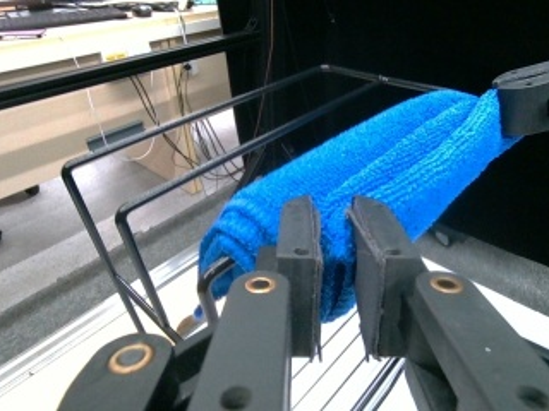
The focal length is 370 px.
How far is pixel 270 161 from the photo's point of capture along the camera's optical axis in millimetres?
1489

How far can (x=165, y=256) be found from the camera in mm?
1410

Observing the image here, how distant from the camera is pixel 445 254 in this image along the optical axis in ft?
4.19

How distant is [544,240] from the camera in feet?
3.56

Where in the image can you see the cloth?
(357, 166)

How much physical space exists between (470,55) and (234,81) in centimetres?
72.5

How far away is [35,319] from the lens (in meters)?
1.20

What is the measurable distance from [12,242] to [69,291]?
422 millimetres

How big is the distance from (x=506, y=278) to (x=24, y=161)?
1573 mm

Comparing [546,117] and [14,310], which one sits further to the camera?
[14,310]

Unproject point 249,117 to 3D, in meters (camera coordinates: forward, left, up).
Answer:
(1.400, 0.091, 0.330)

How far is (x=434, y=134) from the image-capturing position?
151 millimetres

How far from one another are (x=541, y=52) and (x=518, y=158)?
0.945 ft

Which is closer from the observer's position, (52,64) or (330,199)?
(330,199)

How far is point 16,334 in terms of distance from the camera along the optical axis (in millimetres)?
1160

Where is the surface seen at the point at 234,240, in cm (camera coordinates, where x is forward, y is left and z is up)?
(10.0, 1.1, -0.9)

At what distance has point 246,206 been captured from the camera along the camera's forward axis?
102 mm

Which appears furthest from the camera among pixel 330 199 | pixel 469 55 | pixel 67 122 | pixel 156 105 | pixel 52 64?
pixel 156 105
